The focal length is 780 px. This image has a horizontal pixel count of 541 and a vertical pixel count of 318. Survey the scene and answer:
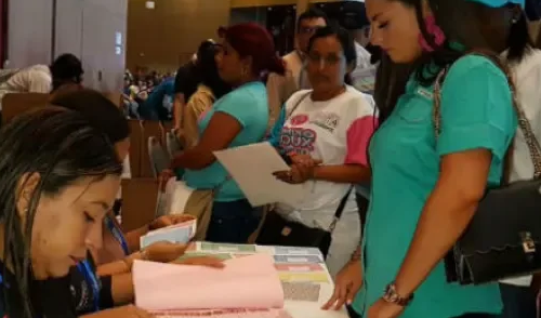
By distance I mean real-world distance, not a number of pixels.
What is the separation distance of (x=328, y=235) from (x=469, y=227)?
1111 mm

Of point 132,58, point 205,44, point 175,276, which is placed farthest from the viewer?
point 132,58

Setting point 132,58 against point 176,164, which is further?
point 132,58

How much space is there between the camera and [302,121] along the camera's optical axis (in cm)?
275

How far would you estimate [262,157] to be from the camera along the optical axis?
8.06 feet

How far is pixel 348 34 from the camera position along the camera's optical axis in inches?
116

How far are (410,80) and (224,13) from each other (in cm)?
1677

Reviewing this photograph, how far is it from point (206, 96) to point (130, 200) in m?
0.82

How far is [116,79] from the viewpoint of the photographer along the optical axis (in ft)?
29.9

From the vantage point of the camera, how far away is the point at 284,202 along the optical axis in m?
2.67

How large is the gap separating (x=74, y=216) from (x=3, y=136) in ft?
0.48

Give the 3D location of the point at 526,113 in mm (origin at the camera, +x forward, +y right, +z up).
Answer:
(2288, 732, 131)

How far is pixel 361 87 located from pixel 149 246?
1885mm

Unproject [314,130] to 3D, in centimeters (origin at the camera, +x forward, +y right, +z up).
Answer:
(271, 15, 10)

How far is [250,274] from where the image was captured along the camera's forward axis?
71.6 inches

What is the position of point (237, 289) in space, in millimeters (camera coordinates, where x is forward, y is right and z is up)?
(1776, -76, -299)

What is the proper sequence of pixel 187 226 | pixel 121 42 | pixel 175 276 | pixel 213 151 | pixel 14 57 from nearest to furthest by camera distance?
pixel 175 276
pixel 187 226
pixel 213 151
pixel 14 57
pixel 121 42

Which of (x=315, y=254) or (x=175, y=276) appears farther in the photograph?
(x=315, y=254)

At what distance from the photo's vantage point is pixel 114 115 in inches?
78.6

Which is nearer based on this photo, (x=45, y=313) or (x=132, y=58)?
(x=45, y=313)

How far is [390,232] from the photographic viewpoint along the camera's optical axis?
5.39 ft

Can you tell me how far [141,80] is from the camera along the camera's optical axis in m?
15.0

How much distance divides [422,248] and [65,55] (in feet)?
9.65
